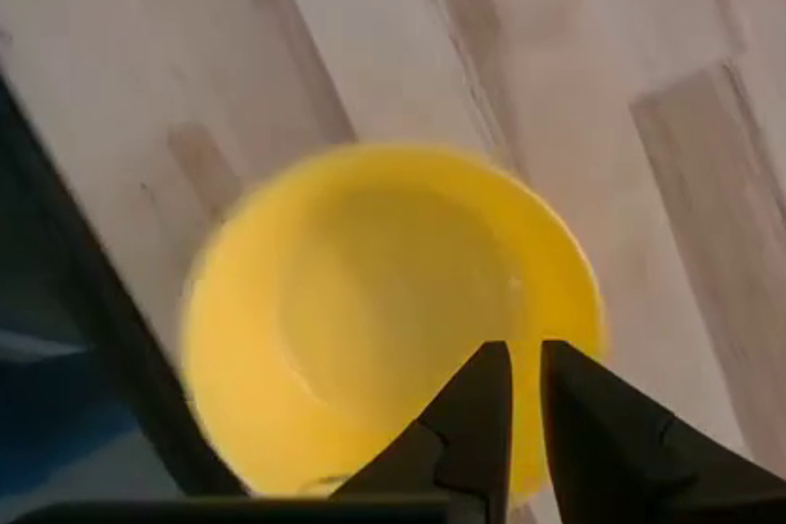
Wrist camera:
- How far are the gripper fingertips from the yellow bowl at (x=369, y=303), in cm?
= 11.9
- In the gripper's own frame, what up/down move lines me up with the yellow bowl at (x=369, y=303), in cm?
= down: 3.6
